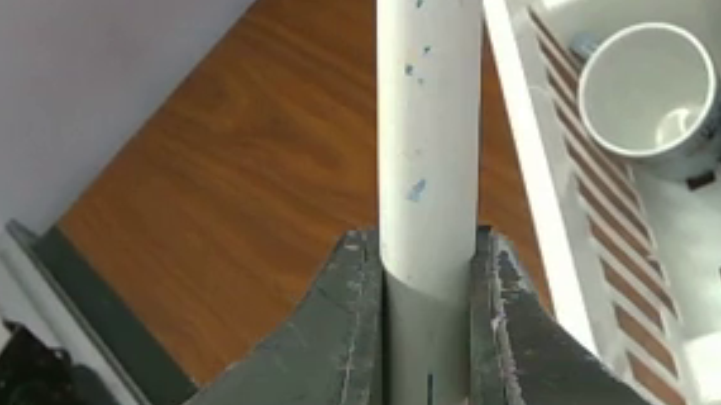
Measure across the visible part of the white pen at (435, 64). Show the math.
Physical size ≈ 1.2 cm
Edge pixels: (378, 64), (479, 64)
Size in pixels = 479 − 378 = 101 px
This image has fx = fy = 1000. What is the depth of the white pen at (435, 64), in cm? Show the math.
Depth = focal length × physical size ÷ size in pixels = 1000 × 1.2 ÷ 101 = 11.9 cm
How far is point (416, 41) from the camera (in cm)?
11.1
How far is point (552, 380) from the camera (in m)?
0.091
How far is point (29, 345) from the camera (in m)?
0.545
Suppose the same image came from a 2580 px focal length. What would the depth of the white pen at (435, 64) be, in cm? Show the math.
Depth = focal length × physical size ÷ size in pixels = 2580 × 1.2 ÷ 101 = 30.7 cm
